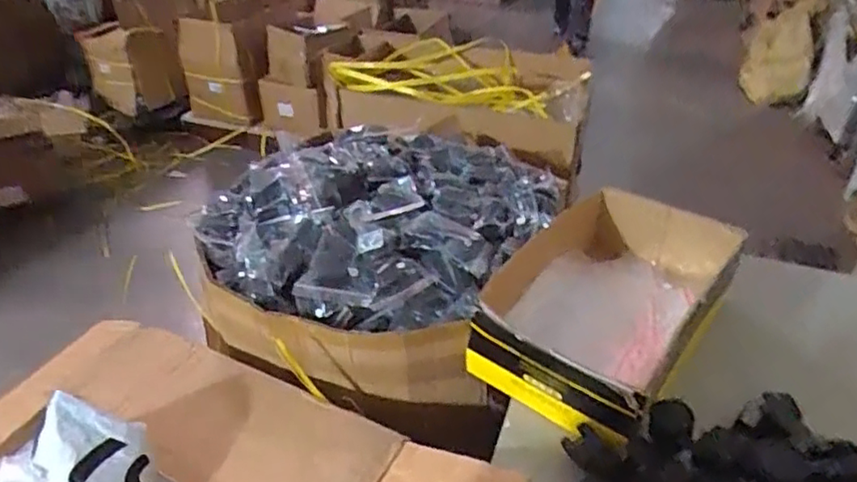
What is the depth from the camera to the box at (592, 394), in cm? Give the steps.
Edge pixels: (663, 203), (535, 412)
Real size parallel to the image plane ≈ 31.3 cm
Apparent size = √((663 - 535)² + (412 - 203)²) = 245 px
Focal length ≈ 610 px
Distance from the camera = focal length × real size / apparent size = 610 × 31.3 / 245 = 77.9 cm
